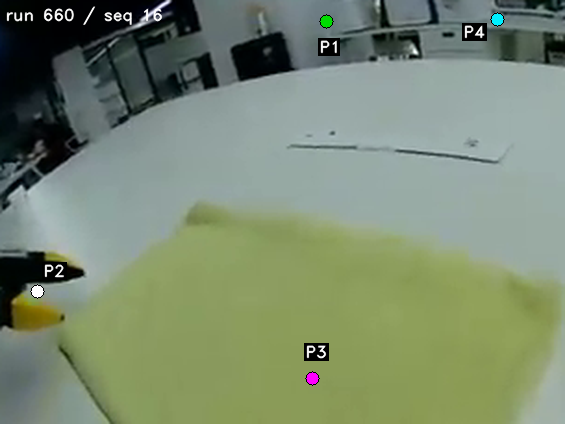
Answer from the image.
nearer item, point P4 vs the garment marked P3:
The garment marked P3
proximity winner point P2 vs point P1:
Point P2
